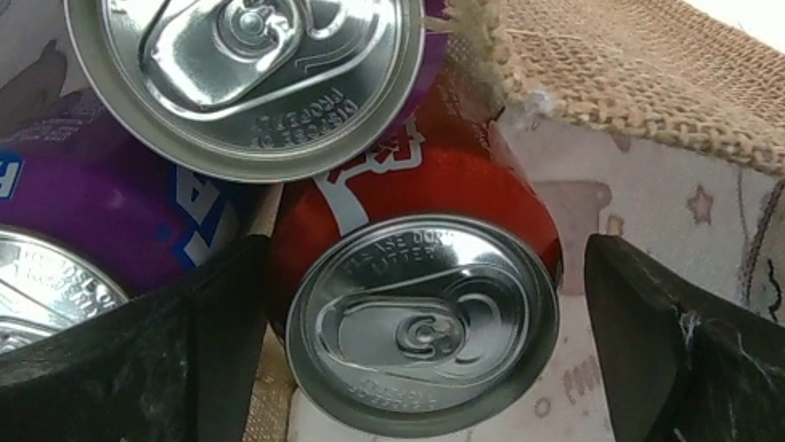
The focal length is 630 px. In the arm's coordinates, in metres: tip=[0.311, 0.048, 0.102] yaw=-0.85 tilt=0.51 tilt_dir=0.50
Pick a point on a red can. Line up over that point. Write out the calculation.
Red can: pixel (447, 163)
Spot straight below the gripper: (430, 244)
Gap right in the picture ~ 0.002 m
Gap up in the picture ~ 0.029 m
Picture right, in the arm's axes = (cos(yaw), sin(yaw)) = (cos(-0.85), sin(-0.85)) = (0.660, -0.751)
Picture up, in the arm's axes = (-sin(yaw), cos(yaw)) = (0.751, 0.660)
Move = gap right * picture right + gap up * picture up = 0.002 * (0.660, -0.751) + 0.029 * (0.751, 0.660) = (0.023, 0.018) m
Target = tip + move = (0.311, 0.048) + (0.023, 0.018) = (0.334, 0.066) m
Length of the move = sqrt(0.023**2 + 0.018**2) = 0.029 m
Lined up before moving (within 0.02 m)? 0.029 >= 0.02, so no
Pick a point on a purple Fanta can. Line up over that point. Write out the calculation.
Purple Fanta can: pixel (73, 180)
Spot straight below the gripper: (430, 244)
Gap right in the picture ~ -0.064 m
Gap up in the picture ~ 0.030 m
Picture right, in the arm's axes = (cos(yaw), sin(yaw)) = (cos(-0.85), sin(-0.85)) = (0.660, -0.751)
Picture up, in the arm's axes = (-sin(yaw), cos(yaw)) = (0.751, 0.660)
Move = gap right * picture right + gap up * picture up = -0.064 * (0.660, -0.751) + 0.030 * (0.751, 0.660) = (-0.020, 0.068) m
Target = tip + move = (0.311, 0.048) + (-0.020, 0.068) = (0.291, 0.116) m
Length of the move = sqrt((-0.020)**2 + 0.068**2) = 0.071 m
Lined up before moving (within 0.02 m)? 0.071 >= 0.02, so no
